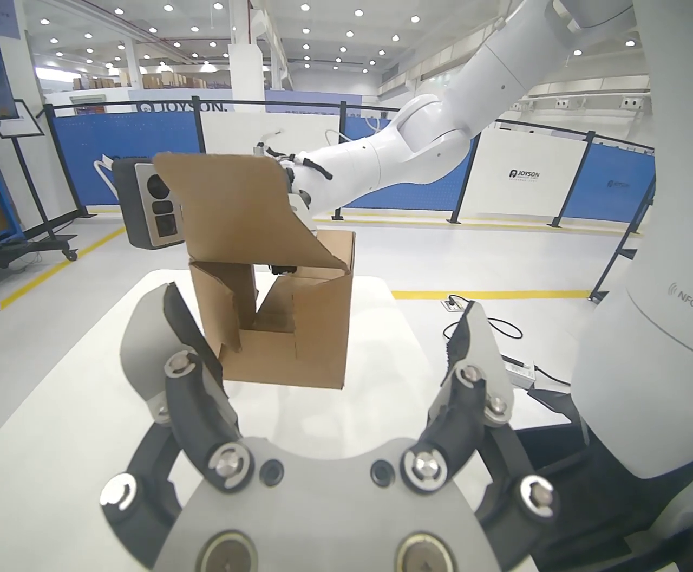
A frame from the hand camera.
the spot at pixel (306, 13) to the carton @ (292, 336) straight line: 6.43 m
the carton @ (292, 336) camera distance: 0.14 m
depth at the spot at pixel (433, 199): 3.16 m
more remote of the spot at pixel (141, 339) and the spot at pixel (432, 14): The spot at pixel (432, 14)
the spot at pixel (172, 325) camera range: 0.09 m
the spot at pixel (172, 325) to the spot at pixel (433, 199) straight line: 3.53 m
the spot at pixel (306, 13) depth estimate: 4.25 m
est. distance the spot at pixel (380, 407) to the spot at pixel (141, 339): 0.35 m
